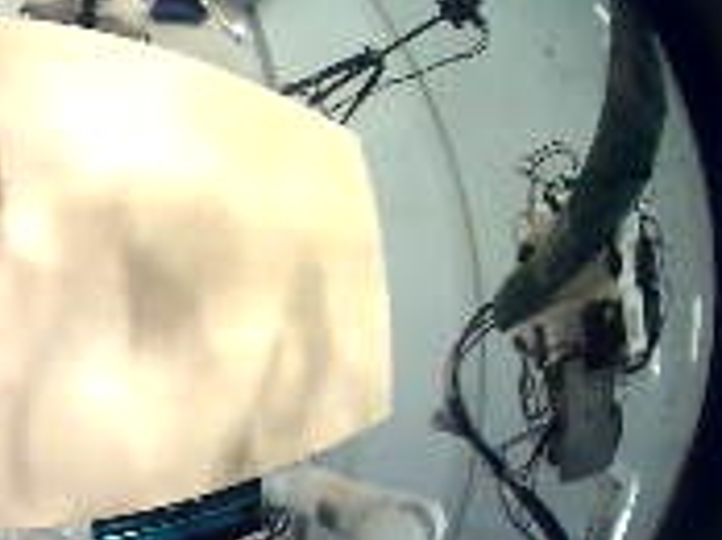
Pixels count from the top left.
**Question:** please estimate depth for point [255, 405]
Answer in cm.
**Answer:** 46.8 cm

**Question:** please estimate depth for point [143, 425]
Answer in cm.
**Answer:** 30.0 cm

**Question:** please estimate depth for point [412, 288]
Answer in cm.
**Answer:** 138.3 cm

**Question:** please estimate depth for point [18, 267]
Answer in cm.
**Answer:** 19.0 cm

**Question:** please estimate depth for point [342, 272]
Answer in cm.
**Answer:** 73.9 cm

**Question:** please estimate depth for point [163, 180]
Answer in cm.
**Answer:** 38.6 cm

